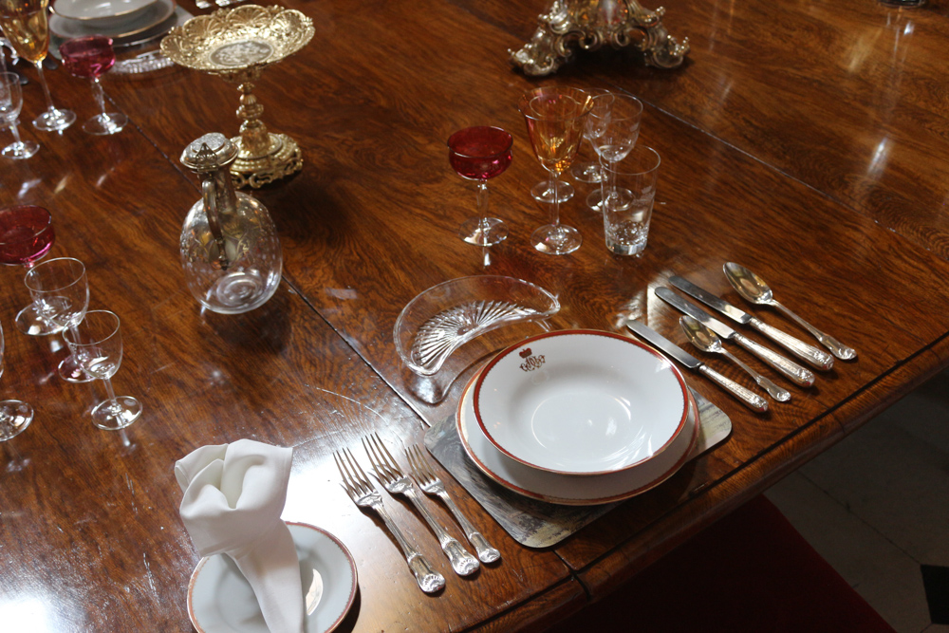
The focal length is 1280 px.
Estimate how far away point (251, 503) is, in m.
1.204
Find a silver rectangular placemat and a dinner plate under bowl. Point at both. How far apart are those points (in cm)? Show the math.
Silver rectangular placemat: at (539, 512), depth ≈ 127.5 cm
Dinner plate under bowl: at (572, 483), depth ≈ 127.6 cm
Difference in the image plane ≈ 4.4 cm
Depth difference = 127.6 − 127.5 = 0.1 cm
Distance = √(difference in the image plane² + depth difference²) = √(4.4² + 0.1²) = 4.4 cm
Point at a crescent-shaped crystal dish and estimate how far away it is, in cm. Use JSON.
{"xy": [463, 317], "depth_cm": 150.7}
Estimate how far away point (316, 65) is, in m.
2.092
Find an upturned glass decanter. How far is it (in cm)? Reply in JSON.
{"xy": [226, 235], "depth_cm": 151.8}
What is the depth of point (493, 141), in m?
1.639
